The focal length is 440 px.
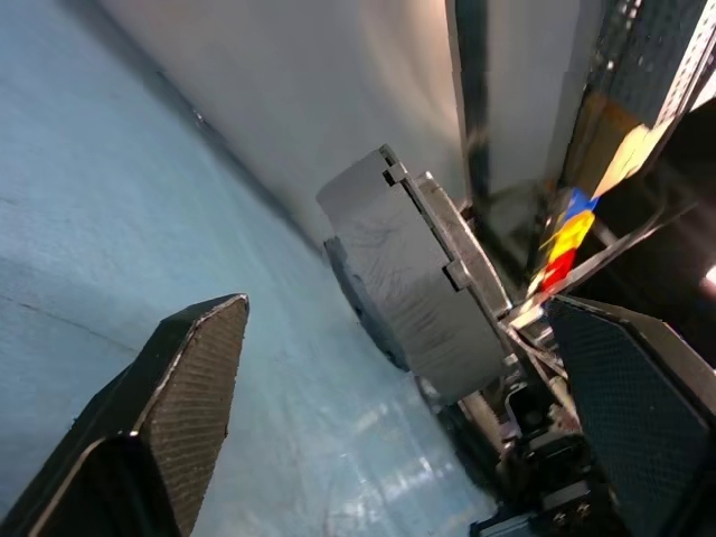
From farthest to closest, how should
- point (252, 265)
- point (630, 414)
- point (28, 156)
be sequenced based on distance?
point (252, 265) > point (28, 156) > point (630, 414)

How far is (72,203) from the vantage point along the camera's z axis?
19.8cm

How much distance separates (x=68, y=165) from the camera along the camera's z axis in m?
0.216

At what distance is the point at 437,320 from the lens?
112 millimetres

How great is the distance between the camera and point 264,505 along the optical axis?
0.197m

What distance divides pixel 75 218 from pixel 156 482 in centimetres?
17.2

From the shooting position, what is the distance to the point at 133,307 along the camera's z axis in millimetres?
194

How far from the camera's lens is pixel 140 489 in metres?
0.062

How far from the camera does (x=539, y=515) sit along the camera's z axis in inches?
6.20

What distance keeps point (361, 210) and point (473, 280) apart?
34 millimetres

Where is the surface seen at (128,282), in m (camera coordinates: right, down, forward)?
(-0.107, 0.004, 0.202)

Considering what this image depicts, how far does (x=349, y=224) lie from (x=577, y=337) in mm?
57

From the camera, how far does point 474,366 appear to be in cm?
11.6

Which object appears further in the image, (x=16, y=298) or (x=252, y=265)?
(x=252, y=265)

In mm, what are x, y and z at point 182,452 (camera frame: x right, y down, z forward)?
(-28, 29, 69)

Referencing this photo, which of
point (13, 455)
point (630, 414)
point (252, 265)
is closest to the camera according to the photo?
point (630, 414)

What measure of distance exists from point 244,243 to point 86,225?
27.3cm

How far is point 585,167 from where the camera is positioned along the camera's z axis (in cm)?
81.4

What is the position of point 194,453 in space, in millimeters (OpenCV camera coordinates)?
(-28, 30, 73)

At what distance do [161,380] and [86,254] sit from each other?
0.149 metres

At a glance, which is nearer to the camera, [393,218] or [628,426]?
[628,426]

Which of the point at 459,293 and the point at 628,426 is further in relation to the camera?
the point at 459,293
